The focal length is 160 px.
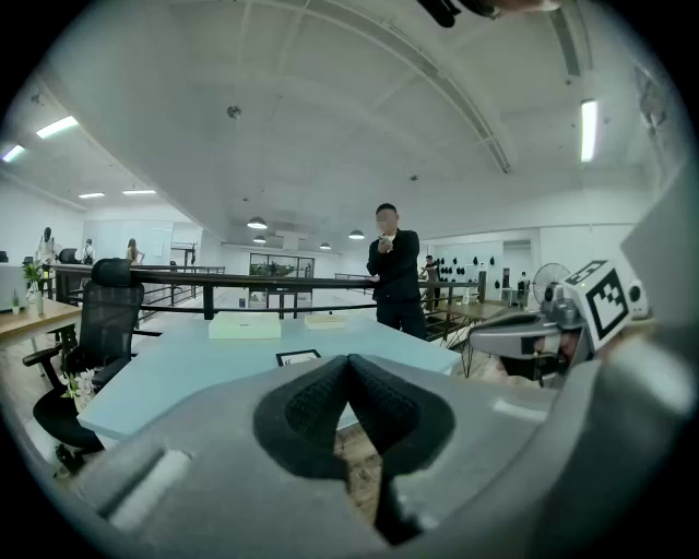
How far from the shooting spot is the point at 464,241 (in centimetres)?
517.9

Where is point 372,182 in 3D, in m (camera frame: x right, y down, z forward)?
(0.640, -2.500, 4.055)

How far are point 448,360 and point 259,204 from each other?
18.707 feet

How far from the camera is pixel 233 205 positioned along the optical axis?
4.289 meters

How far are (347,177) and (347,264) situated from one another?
4009 millimetres

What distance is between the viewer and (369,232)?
6.196 meters

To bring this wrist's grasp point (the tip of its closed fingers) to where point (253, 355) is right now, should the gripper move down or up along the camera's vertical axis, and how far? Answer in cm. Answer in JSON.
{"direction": "down", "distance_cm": 23.4}

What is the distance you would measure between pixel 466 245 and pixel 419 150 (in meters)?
3.985

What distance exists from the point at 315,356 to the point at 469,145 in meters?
4.242

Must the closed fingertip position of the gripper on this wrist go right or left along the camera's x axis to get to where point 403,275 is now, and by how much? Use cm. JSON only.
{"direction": "right", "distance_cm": 43.4}

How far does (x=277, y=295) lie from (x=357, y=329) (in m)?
7.756

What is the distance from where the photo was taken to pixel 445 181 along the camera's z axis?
11.787ft

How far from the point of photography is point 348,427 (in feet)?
0.924

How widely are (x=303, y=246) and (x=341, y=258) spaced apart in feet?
5.794

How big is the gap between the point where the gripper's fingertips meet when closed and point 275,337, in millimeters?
715

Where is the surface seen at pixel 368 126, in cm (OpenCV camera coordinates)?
(34.8, -267.7, 232.9)

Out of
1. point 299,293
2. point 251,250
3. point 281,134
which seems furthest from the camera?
point 299,293

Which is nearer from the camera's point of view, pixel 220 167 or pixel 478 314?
pixel 478 314

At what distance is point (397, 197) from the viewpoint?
4564 millimetres

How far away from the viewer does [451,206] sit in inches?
169.68

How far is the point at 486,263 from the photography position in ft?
15.005

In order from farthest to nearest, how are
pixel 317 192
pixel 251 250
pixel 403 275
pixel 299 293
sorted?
pixel 299 293, pixel 251 250, pixel 317 192, pixel 403 275

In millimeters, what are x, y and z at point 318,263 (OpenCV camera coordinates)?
(-1343, -538, 7113)

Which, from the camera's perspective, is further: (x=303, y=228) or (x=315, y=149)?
(x=303, y=228)

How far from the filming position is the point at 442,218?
477.1cm

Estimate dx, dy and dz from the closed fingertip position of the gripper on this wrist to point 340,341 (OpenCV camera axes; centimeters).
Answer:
(-4.9, 25.0, 62.4)
